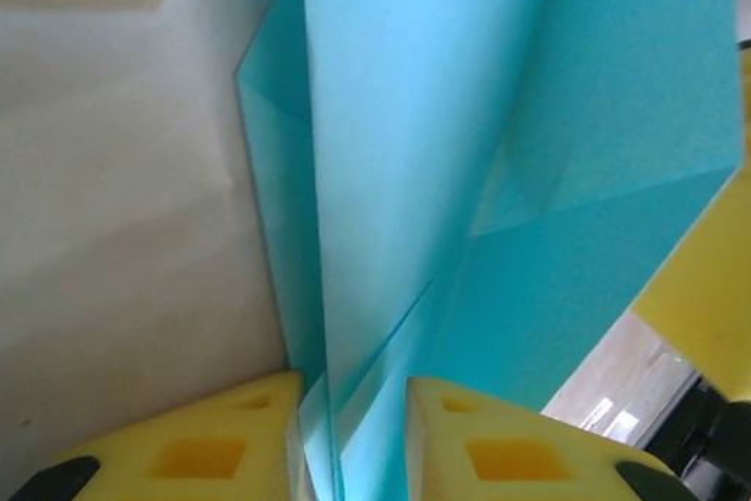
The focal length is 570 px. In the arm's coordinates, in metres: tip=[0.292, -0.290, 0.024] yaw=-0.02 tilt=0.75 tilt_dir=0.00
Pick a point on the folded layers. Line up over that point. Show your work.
Folded layers: pixel (478, 61)
Spot straight below the gripper: (339, 389)
Error right in the picture ≈ 0.030 m
Error up in the picture ≈ 0.052 m
Picture right, in the arm's axes = (cos(yaw), sin(yaw)) = (cos(-0.02), sin(-0.02)) = (1.000, -0.020)
Picture up, in the arm's axes = (-sin(yaw), cos(yaw)) = (0.020, 1.000)
Move = error right * picture right + error up * picture up = 0.030 * (1.000, -0.020) + 0.052 * (0.020, 1.000) = (0.031, 0.051) m
Target = tip + move = (0.292, -0.290) + (0.031, 0.051) = (0.323, -0.239) m
Length of the move = sqrt(0.031^2 + 0.051^2) = 0.060 m
Lined up before moving (within 0.02 m)? 0.060 >= 0.02, so no
